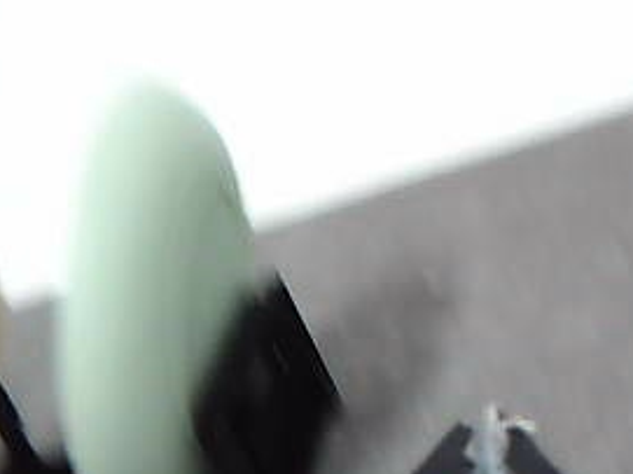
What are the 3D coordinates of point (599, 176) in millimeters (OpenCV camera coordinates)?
(184, -40, 673)

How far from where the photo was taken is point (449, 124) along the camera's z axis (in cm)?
77.8

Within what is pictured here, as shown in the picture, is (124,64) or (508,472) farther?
(124,64)

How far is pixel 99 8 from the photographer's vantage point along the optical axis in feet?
2.555

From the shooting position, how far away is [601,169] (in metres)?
0.679

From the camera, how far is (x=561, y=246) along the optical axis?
60.6 cm

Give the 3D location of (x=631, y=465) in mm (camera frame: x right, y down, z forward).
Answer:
(126, 93, 410)

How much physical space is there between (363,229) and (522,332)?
0.775ft

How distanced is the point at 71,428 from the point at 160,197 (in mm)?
89

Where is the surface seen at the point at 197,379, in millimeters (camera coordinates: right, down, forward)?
(-48, 58, 445)

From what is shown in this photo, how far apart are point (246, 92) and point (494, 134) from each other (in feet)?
0.605

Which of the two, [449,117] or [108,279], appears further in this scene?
[449,117]

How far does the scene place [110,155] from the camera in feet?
1.328

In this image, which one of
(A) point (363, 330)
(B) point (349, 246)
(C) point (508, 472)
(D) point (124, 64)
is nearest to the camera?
(C) point (508, 472)

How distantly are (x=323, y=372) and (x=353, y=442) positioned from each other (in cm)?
4.7

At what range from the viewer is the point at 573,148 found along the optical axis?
73.5 cm

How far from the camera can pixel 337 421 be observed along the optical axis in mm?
538

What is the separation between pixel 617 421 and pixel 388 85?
0.391 m

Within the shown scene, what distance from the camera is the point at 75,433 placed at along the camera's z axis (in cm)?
39.7

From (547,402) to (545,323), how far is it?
0.071m

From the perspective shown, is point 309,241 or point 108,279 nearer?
point 108,279

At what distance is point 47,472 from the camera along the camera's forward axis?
584mm

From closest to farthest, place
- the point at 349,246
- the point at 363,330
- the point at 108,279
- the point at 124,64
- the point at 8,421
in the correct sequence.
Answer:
the point at 108,279, the point at 8,421, the point at 363,330, the point at 349,246, the point at 124,64
